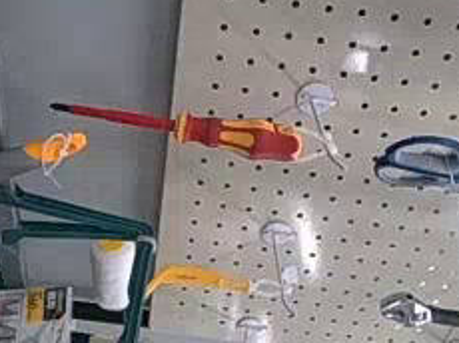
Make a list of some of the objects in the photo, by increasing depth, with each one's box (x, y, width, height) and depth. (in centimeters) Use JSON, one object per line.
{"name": "red and yellow screwdriver", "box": [52, 104, 251, 58], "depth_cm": 34.1}
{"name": "metal pegboard hook", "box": [295, 82, 52, 90], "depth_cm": 41.3}
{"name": "yellow handled tool", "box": [146, 265, 133, 32], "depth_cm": 43.4}
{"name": "metal pegboard hook", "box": [261, 219, 38, 98], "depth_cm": 49.7}

